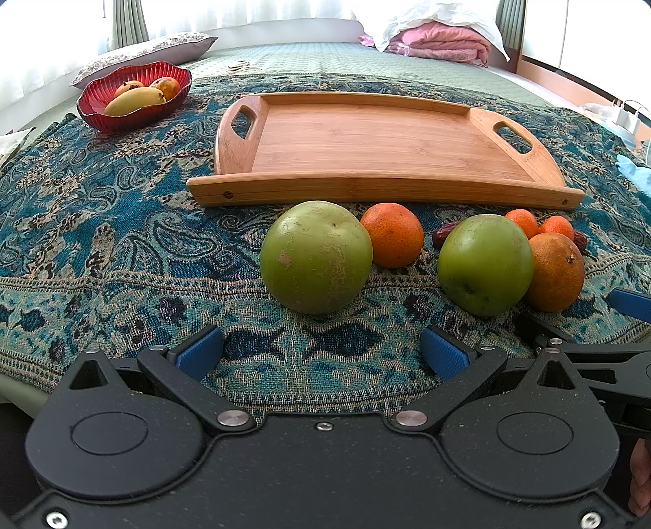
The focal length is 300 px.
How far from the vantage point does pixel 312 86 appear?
49.4cm

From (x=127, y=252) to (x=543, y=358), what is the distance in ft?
0.76

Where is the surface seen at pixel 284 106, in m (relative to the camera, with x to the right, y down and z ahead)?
(-0.055, -0.210, 0.387)

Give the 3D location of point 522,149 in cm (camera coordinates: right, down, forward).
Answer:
(28.1, -15.2, 34.4)

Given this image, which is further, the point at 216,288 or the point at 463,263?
the point at 216,288

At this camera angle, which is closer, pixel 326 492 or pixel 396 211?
pixel 326 492

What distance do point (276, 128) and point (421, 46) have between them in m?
1.20

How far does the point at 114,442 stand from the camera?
0.139 feet

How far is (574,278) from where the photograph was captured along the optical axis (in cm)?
13.8

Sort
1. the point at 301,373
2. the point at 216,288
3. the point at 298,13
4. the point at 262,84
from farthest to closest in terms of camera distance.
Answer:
the point at 298,13
the point at 262,84
the point at 216,288
the point at 301,373

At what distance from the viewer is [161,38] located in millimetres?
949

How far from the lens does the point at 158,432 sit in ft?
0.16

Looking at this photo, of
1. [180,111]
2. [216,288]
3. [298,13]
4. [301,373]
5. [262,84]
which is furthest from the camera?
[298,13]

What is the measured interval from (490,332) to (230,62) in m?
1.12

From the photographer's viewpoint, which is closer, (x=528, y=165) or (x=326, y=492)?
(x=326, y=492)

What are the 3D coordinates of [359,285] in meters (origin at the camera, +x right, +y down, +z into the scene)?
(0.017, 0.014, 0.146)

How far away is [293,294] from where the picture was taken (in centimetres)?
14.1

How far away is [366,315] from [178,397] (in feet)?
0.37

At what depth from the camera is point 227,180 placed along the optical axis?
209 millimetres

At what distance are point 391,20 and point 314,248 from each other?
1433mm

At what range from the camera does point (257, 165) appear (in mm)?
261

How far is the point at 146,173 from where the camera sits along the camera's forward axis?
27.0 centimetres

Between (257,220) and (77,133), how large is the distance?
0.54m
